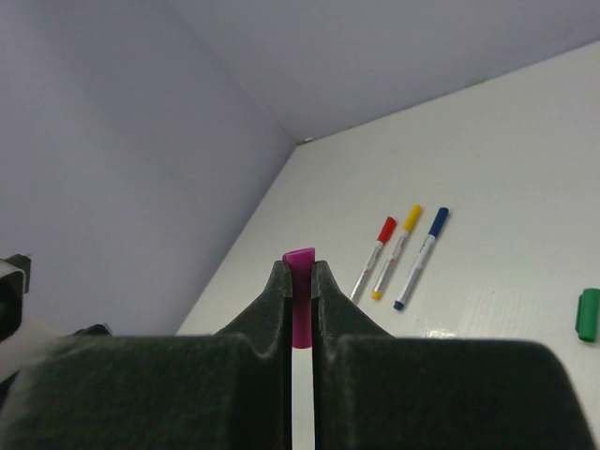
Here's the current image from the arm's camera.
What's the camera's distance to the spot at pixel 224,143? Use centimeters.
88.4 centimeters, roughly.
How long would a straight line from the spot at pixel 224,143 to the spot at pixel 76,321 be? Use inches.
approx 19.2 inches
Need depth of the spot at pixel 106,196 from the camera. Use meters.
Its depth is about 0.723 meters.
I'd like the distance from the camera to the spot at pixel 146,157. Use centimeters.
77.2 centimeters from the camera.
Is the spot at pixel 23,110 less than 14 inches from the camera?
no
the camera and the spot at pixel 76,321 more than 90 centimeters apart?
no
